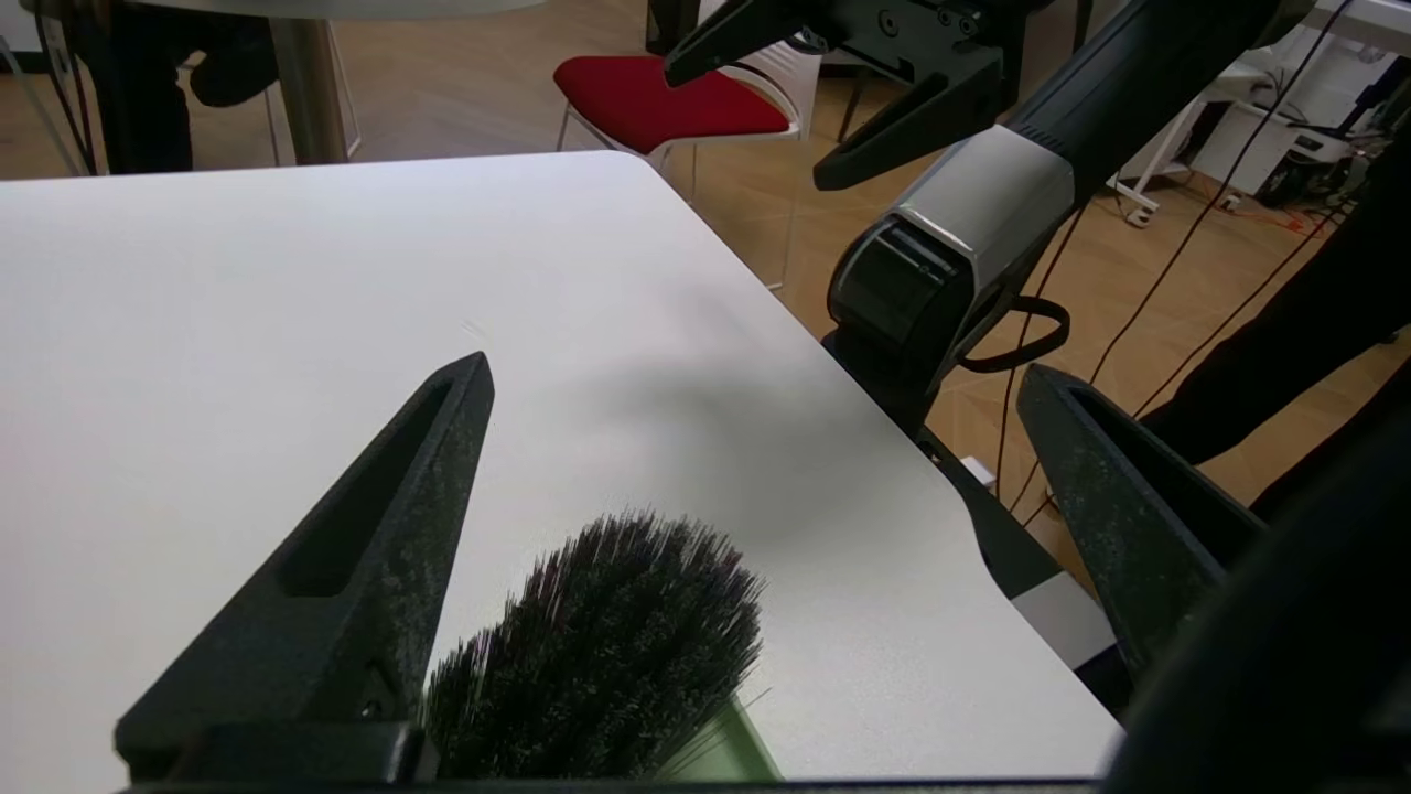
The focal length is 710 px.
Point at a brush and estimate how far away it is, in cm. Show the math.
Pixel: (580, 690)
Endpoints: (522, 594), (673, 753)
Apparent size = √((673 − 522)² + (753 − 594)²) = 219 px
Physical size ≈ 5.7 cm
Distance from the camera = focal length × physical size / apparent size = 710 × 5.7 / 219 = 18.5 cm
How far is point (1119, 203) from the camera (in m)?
2.450
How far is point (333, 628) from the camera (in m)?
0.070
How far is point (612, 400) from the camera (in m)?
0.362
